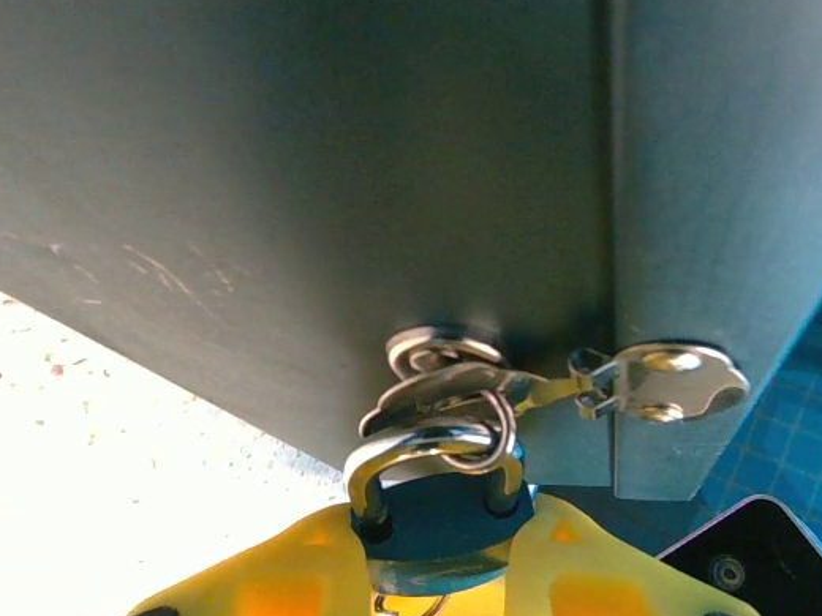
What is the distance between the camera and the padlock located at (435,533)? Along the camera's viewing axis, the padlock located at (435,533) is 7.9 cm out.
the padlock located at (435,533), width To fit around the padlock located at (435,533), the fingers should spread 2.2 cm.
